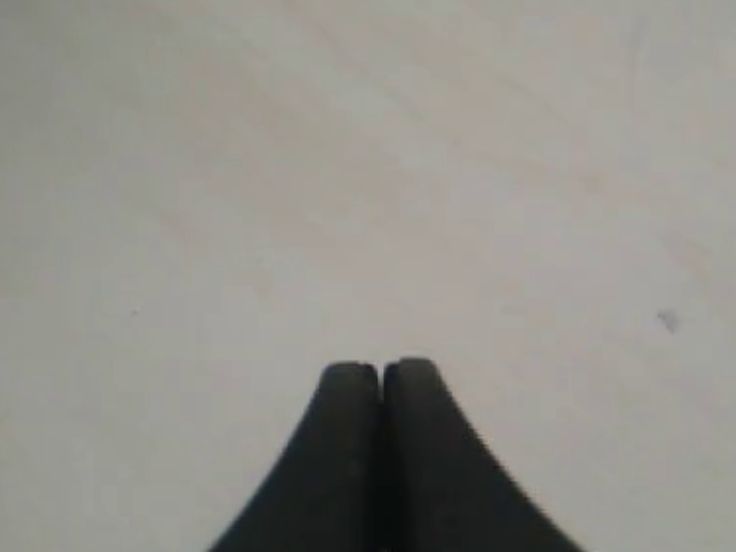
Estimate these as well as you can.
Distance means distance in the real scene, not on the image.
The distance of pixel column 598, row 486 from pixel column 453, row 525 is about 0.143m.
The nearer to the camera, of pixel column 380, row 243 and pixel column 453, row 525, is pixel column 453, row 525.
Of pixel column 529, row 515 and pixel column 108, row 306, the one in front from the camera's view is pixel column 529, row 515.
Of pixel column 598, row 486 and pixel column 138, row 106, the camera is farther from pixel column 138, row 106.
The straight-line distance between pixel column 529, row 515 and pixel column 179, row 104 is 0.204m.
